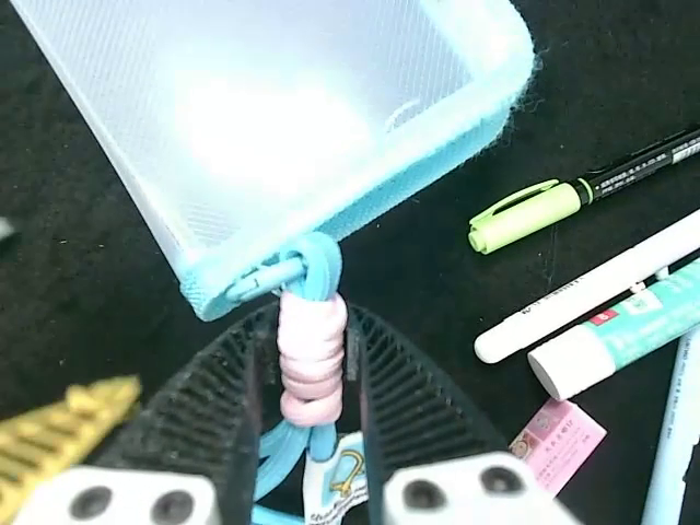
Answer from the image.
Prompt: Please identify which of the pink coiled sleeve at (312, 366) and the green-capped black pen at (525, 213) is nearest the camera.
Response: Looking at the pink coiled sleeve at (312, 366) and the green-capped black pen at (525, 213), the camera sits closer to the pink coiled sleeve.

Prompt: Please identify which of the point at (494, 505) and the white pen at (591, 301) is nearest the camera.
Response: Looking at the point at (494, 505) and the white pen at (591, 301), the camera sits closer to the point at (494, 505).

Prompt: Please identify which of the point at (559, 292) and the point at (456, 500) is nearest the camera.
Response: Looking at the point at (559, 292) and the point at (456, 500), the camera sits closer to the point at (456, 500).

